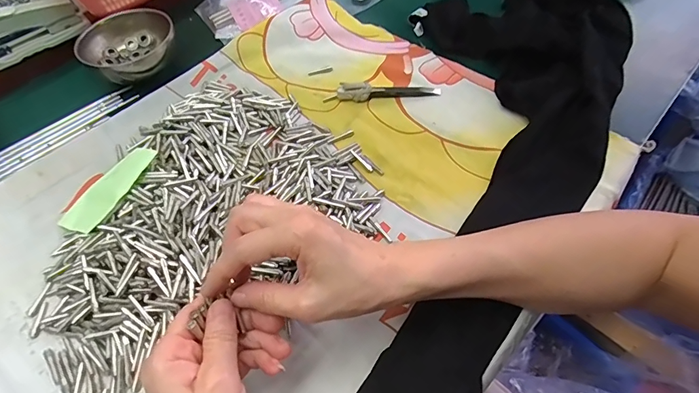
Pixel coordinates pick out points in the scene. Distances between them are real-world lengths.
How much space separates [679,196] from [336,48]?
0.85 meters

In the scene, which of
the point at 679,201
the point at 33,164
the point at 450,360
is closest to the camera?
the point at 450,360

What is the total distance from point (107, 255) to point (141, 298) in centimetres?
5.0

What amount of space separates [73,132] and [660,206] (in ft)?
3.51

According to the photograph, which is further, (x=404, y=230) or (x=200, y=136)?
(x=200, y=136)

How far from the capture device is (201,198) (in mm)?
375

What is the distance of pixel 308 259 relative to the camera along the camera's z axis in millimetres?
239

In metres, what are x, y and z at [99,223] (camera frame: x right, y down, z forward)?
(-0.214, 0.023, 0.354)

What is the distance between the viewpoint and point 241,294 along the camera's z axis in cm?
25.4

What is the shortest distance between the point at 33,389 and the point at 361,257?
0.864ft

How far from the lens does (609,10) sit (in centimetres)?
43.2

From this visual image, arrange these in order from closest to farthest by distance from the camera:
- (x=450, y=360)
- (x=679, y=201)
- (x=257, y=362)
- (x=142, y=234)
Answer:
(x=257, y=362)
(x=450, y=360)
(x=142, y=234)
(x=679, y=201)

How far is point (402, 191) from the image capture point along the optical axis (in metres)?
0.37

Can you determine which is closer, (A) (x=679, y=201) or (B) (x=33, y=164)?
(B) (x=33, y=164)

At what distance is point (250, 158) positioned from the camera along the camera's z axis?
408 millimetres

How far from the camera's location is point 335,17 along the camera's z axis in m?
0.53

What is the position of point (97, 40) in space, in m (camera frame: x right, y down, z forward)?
(-0.292, -0.180, 0.481)

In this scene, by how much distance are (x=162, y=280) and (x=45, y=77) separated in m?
0.34

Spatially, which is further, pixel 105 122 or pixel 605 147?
pixel 105 122

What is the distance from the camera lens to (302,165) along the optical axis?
0.39m

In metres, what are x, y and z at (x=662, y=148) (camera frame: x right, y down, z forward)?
(0.644, -0.099, 0.851)

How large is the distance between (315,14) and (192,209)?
1.003 ft

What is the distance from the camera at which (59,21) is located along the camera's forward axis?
50.3 cm
